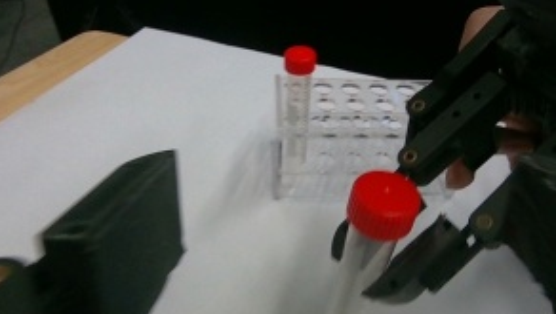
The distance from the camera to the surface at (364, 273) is 14.3 cm.
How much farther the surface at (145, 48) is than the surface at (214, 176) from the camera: 17.2 cm.
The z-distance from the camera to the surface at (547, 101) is 14.4 cm.
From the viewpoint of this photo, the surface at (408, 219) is 12.1 cm away.
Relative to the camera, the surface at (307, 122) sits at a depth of 30.7 cm.
